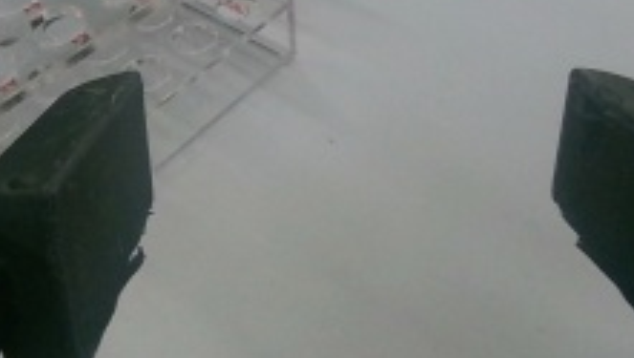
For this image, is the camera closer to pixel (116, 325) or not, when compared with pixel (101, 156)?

no

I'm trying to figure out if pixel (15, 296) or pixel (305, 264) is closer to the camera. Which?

Comparing pixel (15, 296) with pixel (305, 264), the nearer to the camera is pixel (15, 296).

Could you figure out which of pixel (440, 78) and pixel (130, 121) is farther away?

In terms of distance to the camera, between pixel (440, 78) and pixel (130, 121) the larger belongs to pixel (440, 78).

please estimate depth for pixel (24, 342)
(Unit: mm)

The camera sees pixel (24, 342) at a depth of 75 mm.

